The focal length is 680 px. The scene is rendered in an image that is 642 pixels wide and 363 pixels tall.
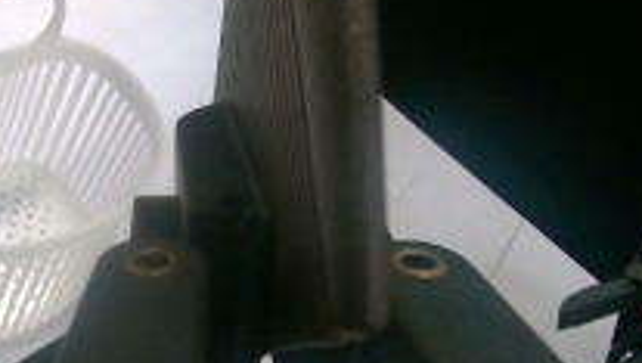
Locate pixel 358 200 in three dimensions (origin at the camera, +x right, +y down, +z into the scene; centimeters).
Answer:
(0.4, 0.2, 7.3)

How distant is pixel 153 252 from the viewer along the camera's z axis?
82mm

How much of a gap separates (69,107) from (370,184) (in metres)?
0.288

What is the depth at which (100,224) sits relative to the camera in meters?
0.248

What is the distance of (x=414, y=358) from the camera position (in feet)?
0.229

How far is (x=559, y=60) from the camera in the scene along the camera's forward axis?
835mm

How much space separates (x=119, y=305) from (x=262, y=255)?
2.3 cm

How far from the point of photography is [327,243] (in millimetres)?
74

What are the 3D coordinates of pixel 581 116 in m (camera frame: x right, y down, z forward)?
(0.295, -0.073, 0.851)

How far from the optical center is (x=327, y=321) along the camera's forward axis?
0.247ft

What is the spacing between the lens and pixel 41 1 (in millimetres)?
460

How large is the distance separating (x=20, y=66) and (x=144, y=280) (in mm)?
249

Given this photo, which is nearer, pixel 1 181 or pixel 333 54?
pixel 333 54

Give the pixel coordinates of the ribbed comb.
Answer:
(302,88)

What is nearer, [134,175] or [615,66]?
[134,175]

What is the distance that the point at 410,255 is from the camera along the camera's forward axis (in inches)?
3.45

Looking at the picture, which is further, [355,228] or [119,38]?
[119,38]

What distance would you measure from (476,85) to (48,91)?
651mm
